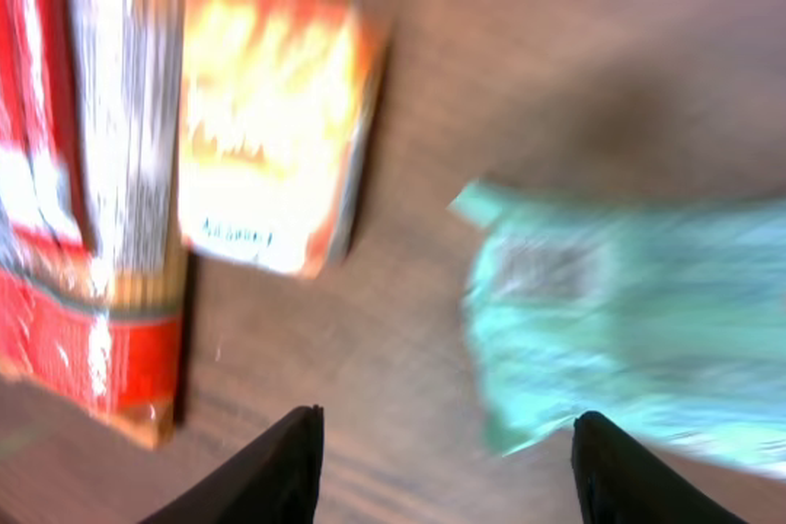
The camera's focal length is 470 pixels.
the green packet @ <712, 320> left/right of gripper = Right.
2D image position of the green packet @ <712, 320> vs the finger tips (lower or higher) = Higher.
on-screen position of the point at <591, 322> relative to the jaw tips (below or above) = Above.
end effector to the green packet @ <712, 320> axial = 3.8 centimeters.
